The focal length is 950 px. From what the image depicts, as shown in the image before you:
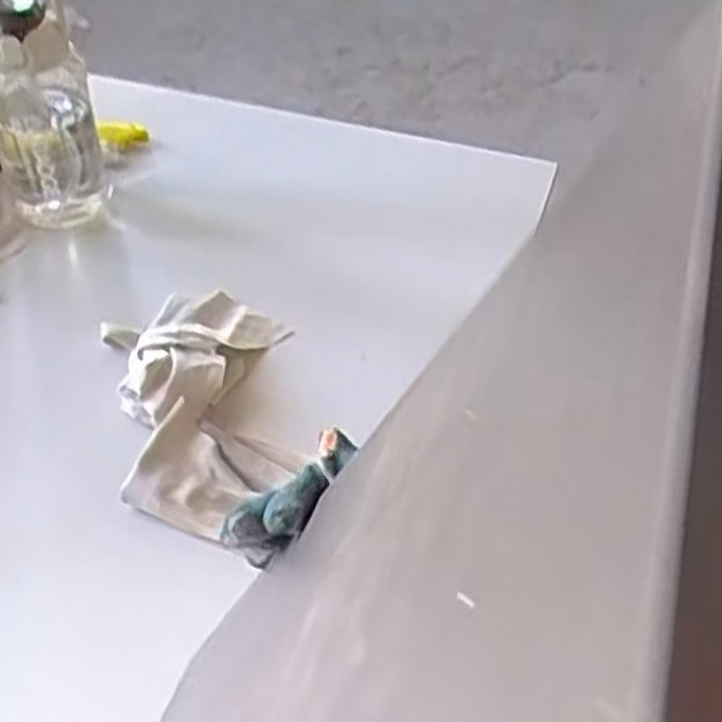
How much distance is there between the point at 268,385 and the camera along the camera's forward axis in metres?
0.906

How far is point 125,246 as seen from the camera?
1055 millimetres

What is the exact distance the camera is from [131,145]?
1.177 m

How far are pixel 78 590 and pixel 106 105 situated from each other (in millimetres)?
778

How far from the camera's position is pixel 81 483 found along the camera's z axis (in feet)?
2.616

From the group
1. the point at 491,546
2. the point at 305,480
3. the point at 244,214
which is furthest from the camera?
the point at 244,214

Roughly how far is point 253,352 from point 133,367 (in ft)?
0.377

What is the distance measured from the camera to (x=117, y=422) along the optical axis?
85.1cm

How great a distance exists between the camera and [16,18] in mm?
947

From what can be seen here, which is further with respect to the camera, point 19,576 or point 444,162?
point 444,162

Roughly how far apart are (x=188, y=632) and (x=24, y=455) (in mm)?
232

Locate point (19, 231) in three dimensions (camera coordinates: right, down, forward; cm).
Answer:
(-37.2, -14.1, 105.1)

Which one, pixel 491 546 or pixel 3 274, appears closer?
pixel 491 546

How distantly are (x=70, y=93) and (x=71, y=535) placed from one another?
1.608 ft

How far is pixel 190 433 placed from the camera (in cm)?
82.1

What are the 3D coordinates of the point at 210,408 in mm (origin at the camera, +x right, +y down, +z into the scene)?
(-134, 42, 853)

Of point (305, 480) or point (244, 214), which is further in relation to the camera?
point (244, 214)

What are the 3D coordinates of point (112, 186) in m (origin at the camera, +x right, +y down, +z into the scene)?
(-0.289, -0.203, 1.114)

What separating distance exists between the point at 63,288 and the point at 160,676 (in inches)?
18.71

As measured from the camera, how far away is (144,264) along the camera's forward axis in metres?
1.058

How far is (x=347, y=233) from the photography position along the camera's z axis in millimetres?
1077

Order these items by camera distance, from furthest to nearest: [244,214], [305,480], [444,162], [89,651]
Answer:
[444,162] → [244,214] → [89,651] → [305,480]

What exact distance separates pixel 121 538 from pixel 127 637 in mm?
91
